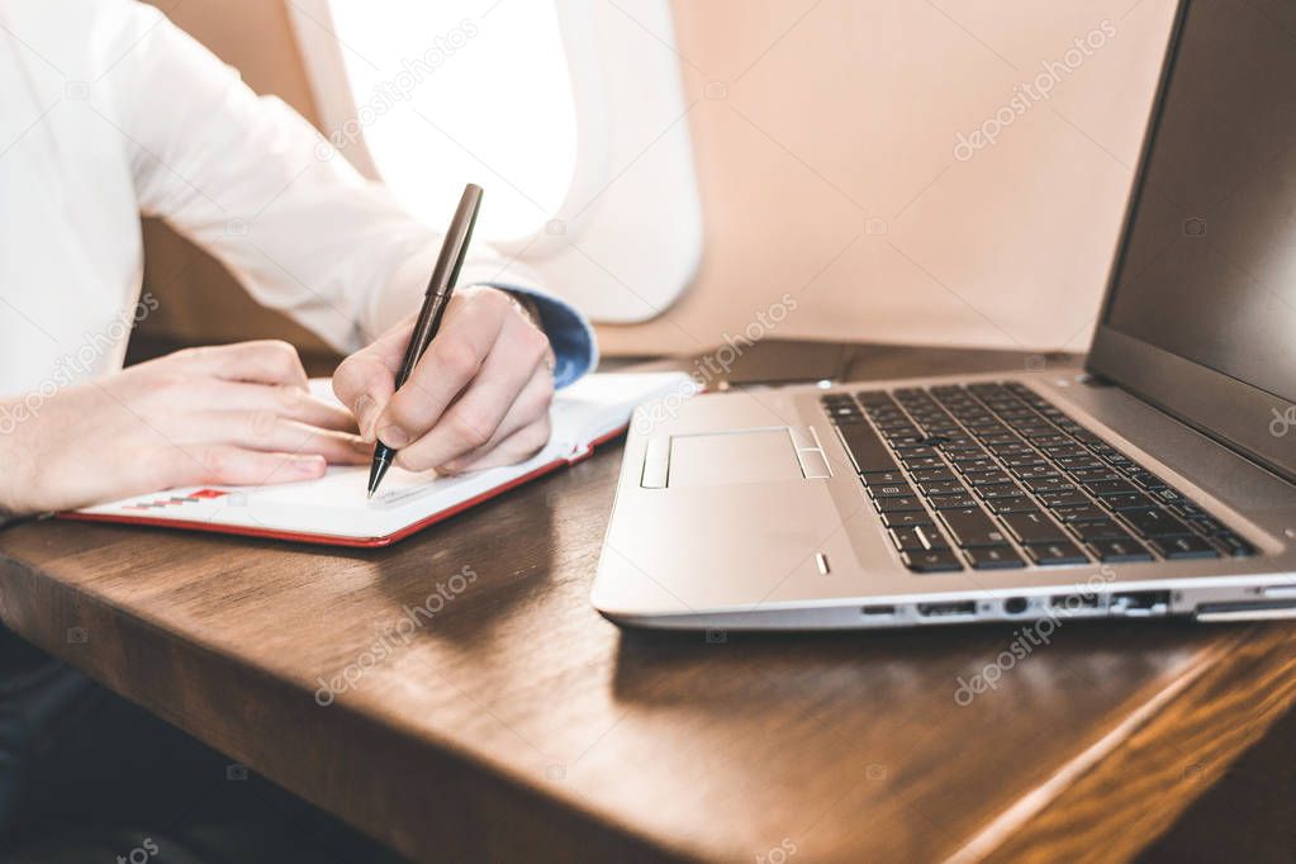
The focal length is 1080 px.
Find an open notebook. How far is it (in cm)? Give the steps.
Position in the image: (397, 492)
Edges: (65, 517), (692, 388)
Span in the image = √((692 - 65)² + (517 - 388)²) = 640 px
True span ≈ 26.5 cm
Distance from the camera = focal length × true span / span in the image = 1080 × 26.5 / 640 = 44.7 cm
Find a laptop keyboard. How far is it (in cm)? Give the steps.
Position in the image: (1011, 483)
Edges: (829, 417), (1252, 550)
Span in the image = √((1252 - 829)² + (550 - 417)²) = 443 px
True span ≈ 14.9 cm
Distance from the camera = focal length × true span / span in the image = 1080 × 14.9 / 443 = 36.3 cm
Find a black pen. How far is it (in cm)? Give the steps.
Position in the image: (432, 307)
Edges: (370, 497), (475, 185)
Span in the image = √((475 - 370)² + (497 - 185)²) = 329 px
True span ≈ 14.2 cm
Distance from the camera = focal length × true span / span in the image = 1080 × 14.2 / 329 = 46.6 cm
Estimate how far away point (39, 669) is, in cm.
53.2
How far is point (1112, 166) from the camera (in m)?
0.596
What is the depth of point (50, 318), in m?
0.680
